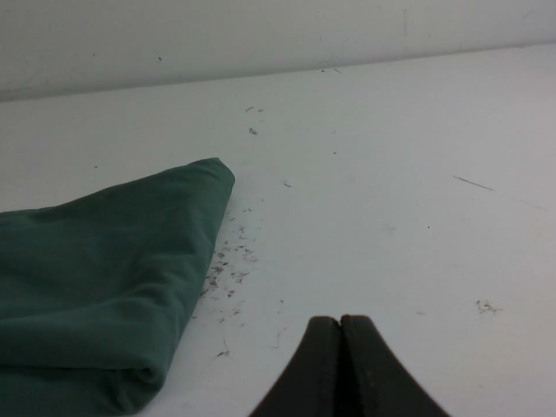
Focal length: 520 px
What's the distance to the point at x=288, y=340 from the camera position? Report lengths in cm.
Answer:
31.2 cm
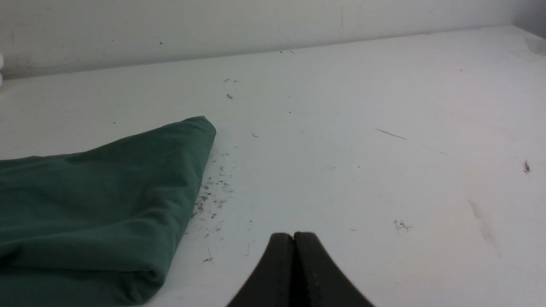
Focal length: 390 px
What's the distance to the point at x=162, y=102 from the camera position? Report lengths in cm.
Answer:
58.1 cm
